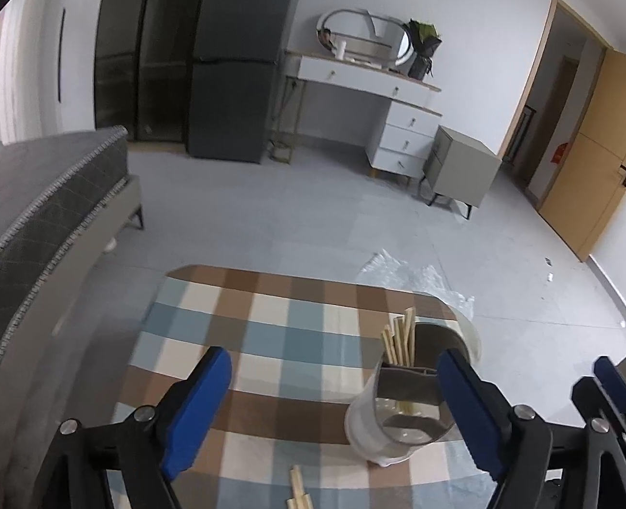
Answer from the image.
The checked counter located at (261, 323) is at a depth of 1.5 ft.
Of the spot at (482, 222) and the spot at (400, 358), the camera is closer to the spot at (400, 358).
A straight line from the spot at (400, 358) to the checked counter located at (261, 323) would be 0.8 ft long.
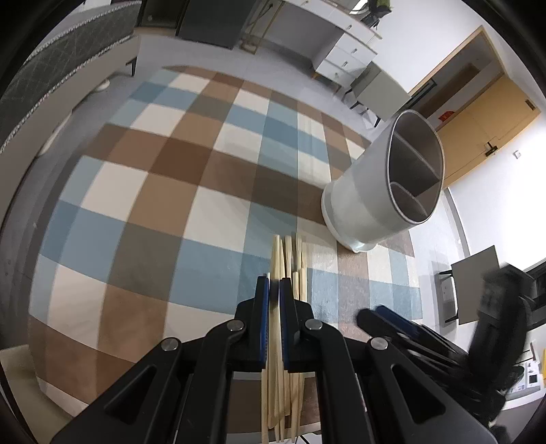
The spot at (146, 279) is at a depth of 0.5 ft.
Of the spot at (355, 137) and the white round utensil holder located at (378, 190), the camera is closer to the white round utensil holder located at (378, 190).
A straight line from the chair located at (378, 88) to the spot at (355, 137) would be 4.4 ft long.
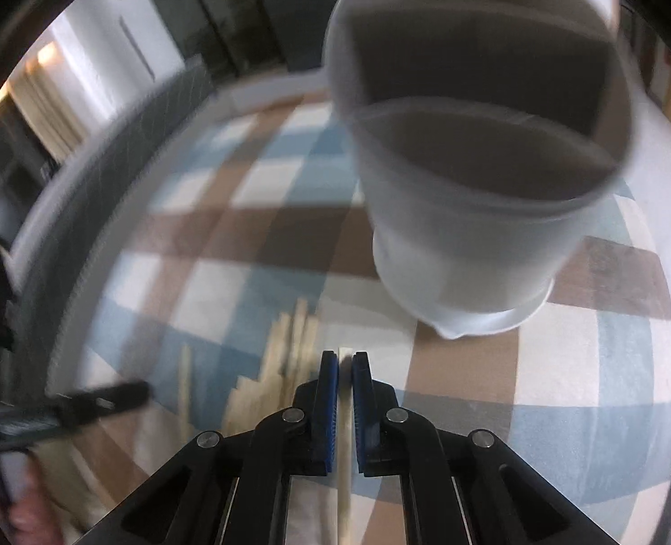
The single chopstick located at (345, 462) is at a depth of 0.4 ft.
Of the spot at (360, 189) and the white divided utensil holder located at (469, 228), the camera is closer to the white divided utensil holder located at (469, 228).
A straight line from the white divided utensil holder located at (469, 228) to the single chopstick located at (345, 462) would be 0.4 ft long.
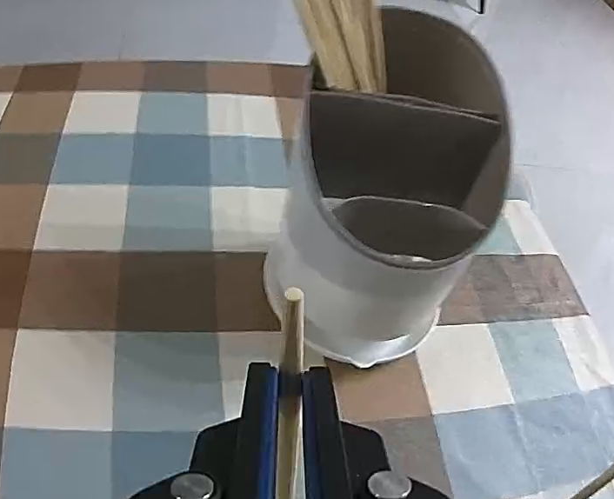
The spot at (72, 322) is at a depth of 1.0 ft.
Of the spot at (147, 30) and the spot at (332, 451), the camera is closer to the spot at (332, 451).
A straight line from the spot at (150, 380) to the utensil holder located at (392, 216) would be 0.5 ft long.
